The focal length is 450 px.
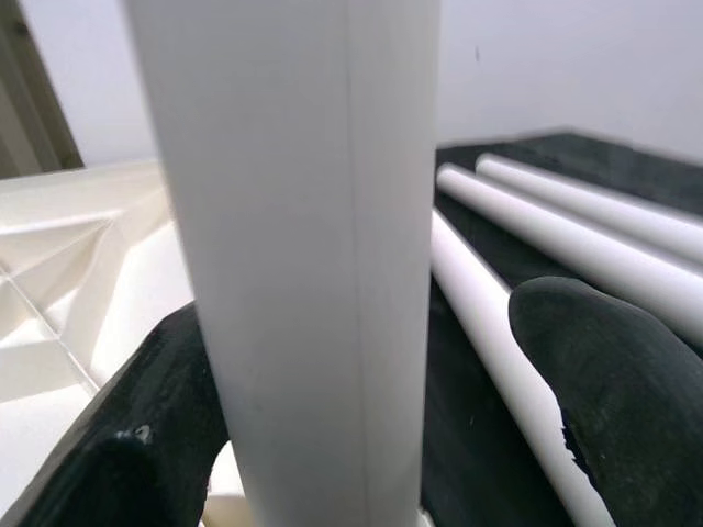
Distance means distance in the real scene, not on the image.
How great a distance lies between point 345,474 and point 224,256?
0.039 metres

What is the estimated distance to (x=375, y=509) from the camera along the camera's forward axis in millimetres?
74

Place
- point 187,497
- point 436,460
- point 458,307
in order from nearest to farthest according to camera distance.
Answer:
point 187,497 < point 436,460 < point 458,307

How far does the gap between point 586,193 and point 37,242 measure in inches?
15.89

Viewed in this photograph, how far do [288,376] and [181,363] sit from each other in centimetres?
1.9

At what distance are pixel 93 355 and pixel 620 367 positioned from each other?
8.96 inches

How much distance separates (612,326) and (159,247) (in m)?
0.320

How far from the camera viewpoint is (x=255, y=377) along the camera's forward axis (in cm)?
6.2

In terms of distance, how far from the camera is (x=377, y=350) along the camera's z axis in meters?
0.063

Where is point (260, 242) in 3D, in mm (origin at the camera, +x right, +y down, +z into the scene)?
(-11, -2, 54)

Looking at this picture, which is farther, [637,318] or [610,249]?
[610,249]

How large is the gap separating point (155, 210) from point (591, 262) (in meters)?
0.337

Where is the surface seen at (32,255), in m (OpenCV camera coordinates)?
(-0.232, -0.002, 0.318)

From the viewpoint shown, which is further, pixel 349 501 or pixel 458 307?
pixel 458 307

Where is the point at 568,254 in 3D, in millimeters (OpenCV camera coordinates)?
(136, -2, 278)

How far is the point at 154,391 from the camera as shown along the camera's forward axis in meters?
0.062

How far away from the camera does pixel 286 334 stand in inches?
2.28

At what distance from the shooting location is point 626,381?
2.53 inches

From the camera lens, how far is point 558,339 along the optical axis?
8.2 centimetres

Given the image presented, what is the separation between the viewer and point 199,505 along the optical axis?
0.069 meters

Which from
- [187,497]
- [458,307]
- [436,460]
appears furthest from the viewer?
[458,307]

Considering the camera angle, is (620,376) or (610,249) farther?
(610,249)

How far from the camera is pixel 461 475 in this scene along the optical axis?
16.4cm
